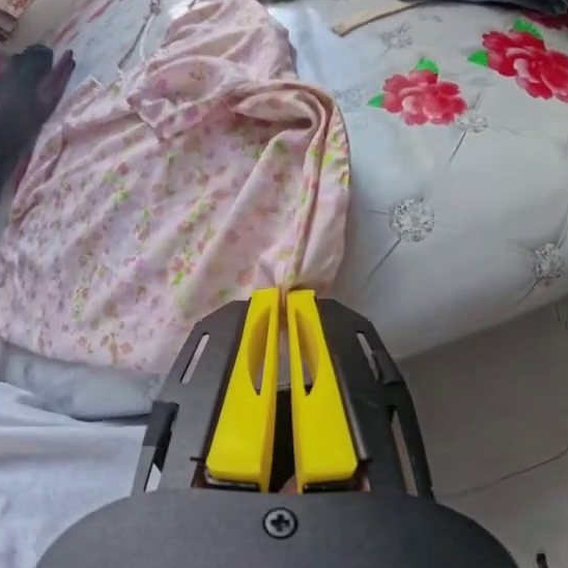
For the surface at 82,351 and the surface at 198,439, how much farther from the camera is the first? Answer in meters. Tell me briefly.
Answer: My estimate is 0.239 m.
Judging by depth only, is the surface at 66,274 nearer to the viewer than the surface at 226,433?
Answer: No
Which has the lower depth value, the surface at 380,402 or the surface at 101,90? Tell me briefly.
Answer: That's the surface at 380,402.
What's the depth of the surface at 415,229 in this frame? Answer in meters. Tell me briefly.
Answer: Its depth is about 0.210 m.
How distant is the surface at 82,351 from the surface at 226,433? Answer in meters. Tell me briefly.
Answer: ~0.335 m
